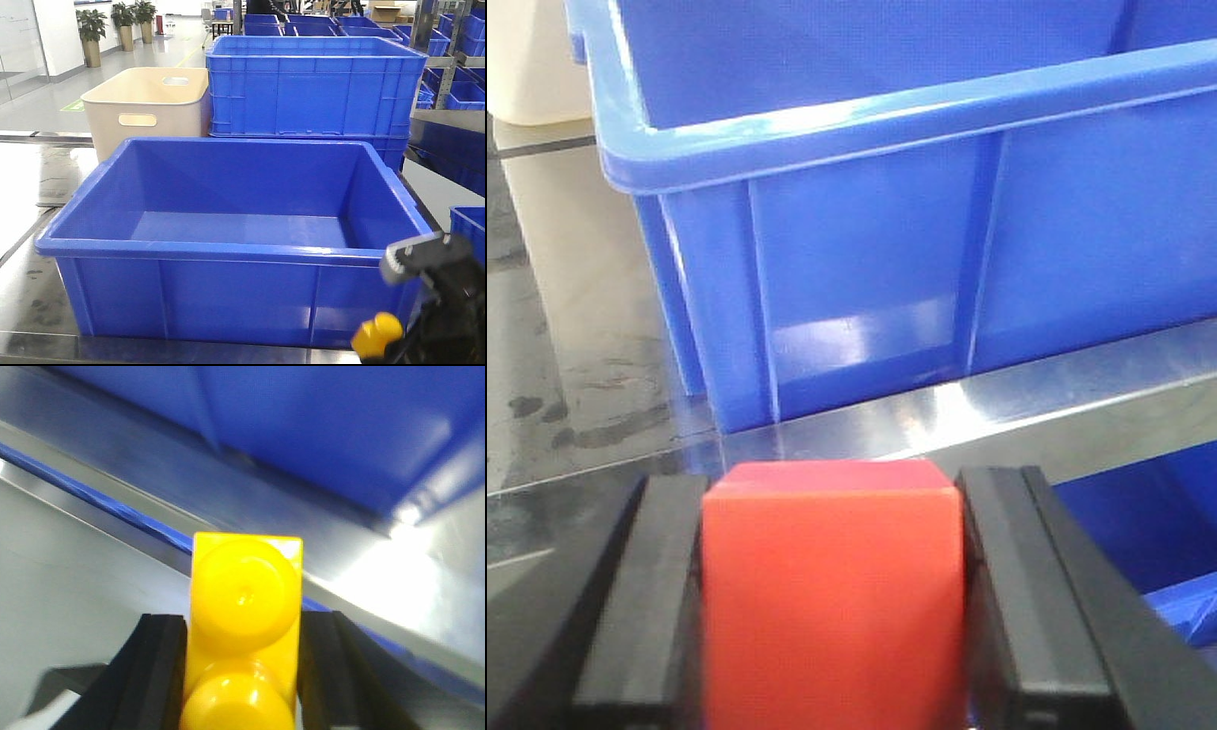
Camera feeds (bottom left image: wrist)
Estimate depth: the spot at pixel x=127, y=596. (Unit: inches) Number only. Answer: 43.8
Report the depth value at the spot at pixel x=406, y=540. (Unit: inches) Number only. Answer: 8.5
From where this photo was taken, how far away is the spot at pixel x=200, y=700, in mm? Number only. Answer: 91
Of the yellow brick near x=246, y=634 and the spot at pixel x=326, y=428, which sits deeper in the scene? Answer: spot at pixel x=326, y=428
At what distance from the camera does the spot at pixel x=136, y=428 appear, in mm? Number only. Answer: 234
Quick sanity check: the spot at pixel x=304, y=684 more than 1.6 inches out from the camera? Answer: yes
